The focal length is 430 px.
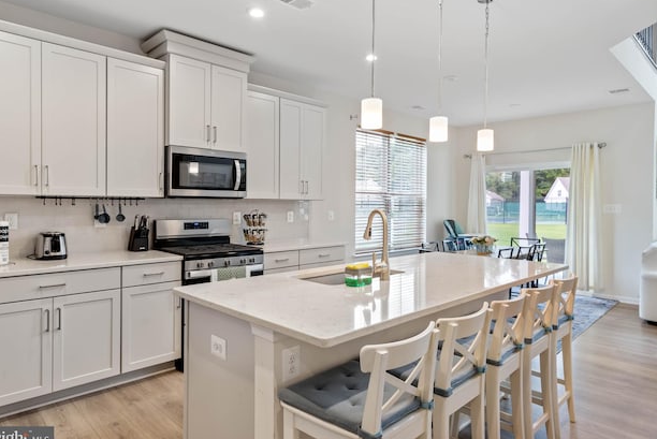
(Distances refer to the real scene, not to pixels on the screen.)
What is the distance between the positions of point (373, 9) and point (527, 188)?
4984mm

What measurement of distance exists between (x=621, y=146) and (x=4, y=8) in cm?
693

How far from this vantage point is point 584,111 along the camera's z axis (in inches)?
243

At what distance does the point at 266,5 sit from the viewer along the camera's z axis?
2967 mm

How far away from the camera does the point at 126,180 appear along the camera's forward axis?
3.26 metres

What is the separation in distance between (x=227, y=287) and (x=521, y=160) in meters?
6.08

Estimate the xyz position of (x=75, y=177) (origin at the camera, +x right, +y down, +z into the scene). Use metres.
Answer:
(-1.80, -0.30, 3.01)

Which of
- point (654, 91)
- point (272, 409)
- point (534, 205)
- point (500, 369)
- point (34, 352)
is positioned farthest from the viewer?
point (534, 205)

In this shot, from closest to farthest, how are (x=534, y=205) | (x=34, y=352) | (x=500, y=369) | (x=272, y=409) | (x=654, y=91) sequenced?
(x=272, y=409)
(x=500, y=369)
(x=34, y=352)
(x=654, y=91)
(x=534, y=205)

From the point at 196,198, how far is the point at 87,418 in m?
1.85

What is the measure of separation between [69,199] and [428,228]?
5.28 metres

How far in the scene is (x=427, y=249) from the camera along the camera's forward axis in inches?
233

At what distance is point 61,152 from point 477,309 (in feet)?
9.99

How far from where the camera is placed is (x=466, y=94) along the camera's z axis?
5.33 meters

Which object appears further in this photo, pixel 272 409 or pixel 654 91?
pixel 654 91

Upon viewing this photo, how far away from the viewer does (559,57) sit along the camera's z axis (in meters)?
4.00

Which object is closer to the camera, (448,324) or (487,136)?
(448,324)

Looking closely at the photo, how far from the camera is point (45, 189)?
2873 mm

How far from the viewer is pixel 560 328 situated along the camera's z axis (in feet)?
8.30

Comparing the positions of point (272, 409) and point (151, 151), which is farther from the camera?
point (151, 151)

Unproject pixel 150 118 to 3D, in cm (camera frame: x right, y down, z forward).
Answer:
(-141, -80, 336)

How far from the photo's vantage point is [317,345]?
4.53 feet

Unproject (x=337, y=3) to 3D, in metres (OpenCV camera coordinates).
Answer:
(0.06, -1.48, 2.93)
